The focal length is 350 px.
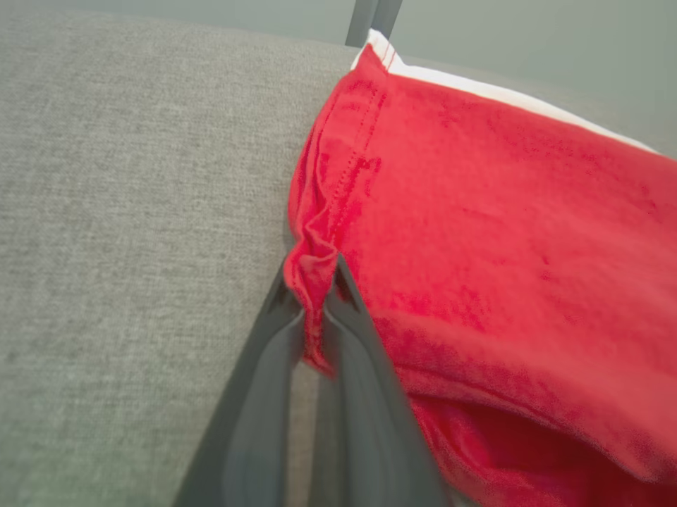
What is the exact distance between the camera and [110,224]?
87mm

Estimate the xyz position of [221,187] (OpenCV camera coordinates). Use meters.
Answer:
(-0.036, -0.020, 0.104)

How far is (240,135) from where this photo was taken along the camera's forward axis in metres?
0.119

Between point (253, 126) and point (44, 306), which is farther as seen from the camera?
point (253, 126)

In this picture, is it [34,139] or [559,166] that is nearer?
[34,139]

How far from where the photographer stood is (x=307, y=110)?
13.9 cm

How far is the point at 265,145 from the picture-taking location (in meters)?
0.120

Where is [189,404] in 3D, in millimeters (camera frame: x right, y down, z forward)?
(-31, 32, 70)

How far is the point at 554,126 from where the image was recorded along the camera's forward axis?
0.542 feet

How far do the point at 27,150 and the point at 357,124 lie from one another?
11.1cm

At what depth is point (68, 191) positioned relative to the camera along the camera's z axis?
0.291 feet

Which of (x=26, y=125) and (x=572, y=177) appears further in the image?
(x=572, y=177)

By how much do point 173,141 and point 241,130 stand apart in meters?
0.024

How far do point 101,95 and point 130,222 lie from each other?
62 mm

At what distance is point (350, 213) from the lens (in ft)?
0.371

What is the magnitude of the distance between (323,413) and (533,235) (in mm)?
94

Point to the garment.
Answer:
(522, 233)

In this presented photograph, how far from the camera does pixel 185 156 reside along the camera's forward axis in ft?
0.352
